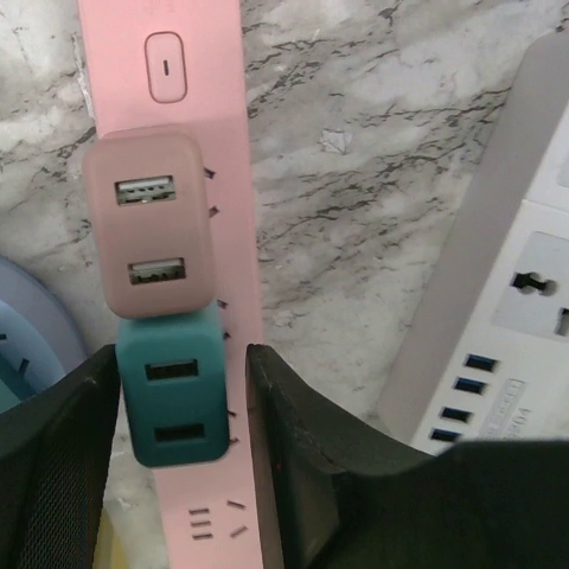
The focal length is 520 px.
[request] In a list sorted by decreasing x-coordinate, would an object exactly at the image centre come before or after the teal USB plug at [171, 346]?
[reply] before
[request] Sliding a ruler held flat across the picture from its top edge downward, which of the pink power strip or the teal USB plug does the ruler reach first?
[reply] the pink power strip
